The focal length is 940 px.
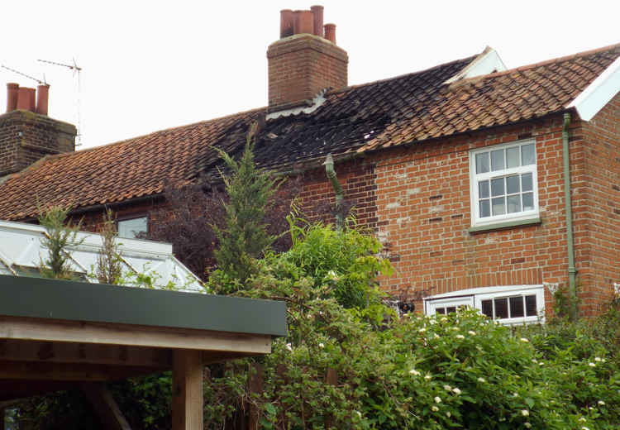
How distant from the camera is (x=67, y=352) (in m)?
6.08

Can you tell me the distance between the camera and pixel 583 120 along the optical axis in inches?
571

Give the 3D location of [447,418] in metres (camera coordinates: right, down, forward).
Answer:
(1.16, 1.72, 7.91)

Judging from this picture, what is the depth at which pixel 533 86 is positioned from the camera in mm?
16109

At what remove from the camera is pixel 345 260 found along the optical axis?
34.0ft

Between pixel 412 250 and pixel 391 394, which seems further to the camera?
pixel 412 250

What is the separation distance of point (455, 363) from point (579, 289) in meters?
6.17

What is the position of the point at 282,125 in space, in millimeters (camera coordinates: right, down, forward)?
(-598, -1937, 20203)

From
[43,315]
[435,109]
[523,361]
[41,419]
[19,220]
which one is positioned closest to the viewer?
[43,315]

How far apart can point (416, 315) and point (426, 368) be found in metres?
1.25

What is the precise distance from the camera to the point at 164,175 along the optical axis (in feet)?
66.1

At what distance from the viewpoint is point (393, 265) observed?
15.9 meters

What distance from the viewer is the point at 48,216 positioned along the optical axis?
5.69 meters

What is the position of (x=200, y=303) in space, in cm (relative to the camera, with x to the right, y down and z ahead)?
(-65, 52, 557)

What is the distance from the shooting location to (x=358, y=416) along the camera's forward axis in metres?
7.19

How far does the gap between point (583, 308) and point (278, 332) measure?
9.25 m

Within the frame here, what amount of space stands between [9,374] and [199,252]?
9.36 m

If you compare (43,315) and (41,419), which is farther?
(41,419)

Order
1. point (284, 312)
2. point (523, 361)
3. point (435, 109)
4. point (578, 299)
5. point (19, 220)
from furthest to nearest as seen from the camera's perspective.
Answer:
1. point (19, 220)
2. point (435, 109)
3. point (578, 299)
4. point (523, 361)
5. point (284, 312)

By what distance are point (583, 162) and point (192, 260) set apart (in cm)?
648

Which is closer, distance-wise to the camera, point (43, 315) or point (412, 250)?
point (43, 315)

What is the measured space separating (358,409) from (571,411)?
314 centimetres

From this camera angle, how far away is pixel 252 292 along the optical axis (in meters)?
7.64
